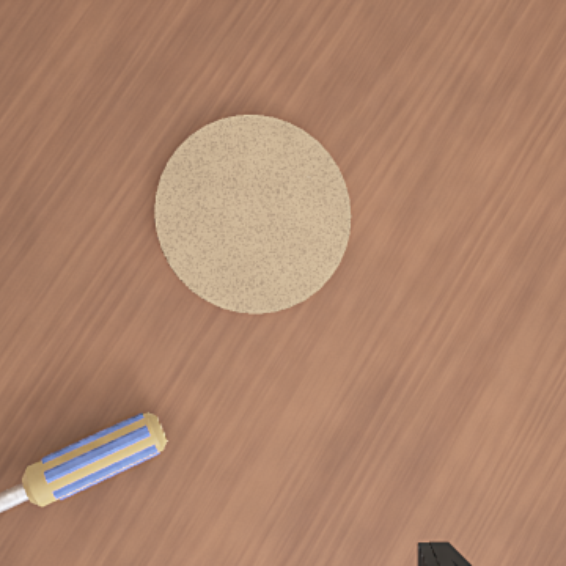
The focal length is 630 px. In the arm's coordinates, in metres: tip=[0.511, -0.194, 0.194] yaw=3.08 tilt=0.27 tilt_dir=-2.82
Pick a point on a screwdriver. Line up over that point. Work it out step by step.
Screwdriver: at (62, 474)
Going straight down, the gripper lands at: (156, 408)
Gap right in the image ≈ -0.039 m
Gap up in the image ≈ -0.021 m
Image right, in the arm's axes = (cos(yaw), sin(yaw)) = (cos(3.08), sin(3.08)) = (-0.998, 0.062)
Image up, in the arm's axes = (-sin(yaw), cos(yaw)) = (-0.062, -0.998)
Move = gap right * image right + gap up * image up = -0.039 * (-0.998, 0.062) + (-0.021) * (-0.062, -0.998) = (0.040, 0.019) m
New position = tip + move = (0.511, -0.194) + (0.040, 0.019) = (0.551, -0.175) m
Length of the move = sqrt(0.040^2 + 0.019^2) = 0.044 m
Lined up to begin with (within 0.02 m)? 0.044 >= 0.02, so no
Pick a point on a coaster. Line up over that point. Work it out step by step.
Coaster: at (252, 214)
Going straight down, the gripper lands at: (156, 408)
Gap right in the image ≈ 0.044 m
Gap up in the image ≈ 0.089 m
Image right, in the arm's axes = (cos(yaw), sin(yaw)) = (cos(3.08), sin(3.08)) = (-0.998, 0.062)
Image up, in the arm's axes = (-sin(yaw), cos(yaw)) = (-0.062, -0.998)
Move = gap right * image right + gap up * image up = 0.044 * (-0.998, 0.062) + 0.089 * (-0.062, -0.998) = (-0.049, -0.086) m
New position = tip + move = (0.511, -0.194) + (-0.049, -0.086) = (0.462, -0.280) m
Length of the move = sqrt((-0.049)^2 + (-0.086)^2) = 0.099 m
Lined up to begin with (within 0.02 m)? 0.099 >= 0.02, so no
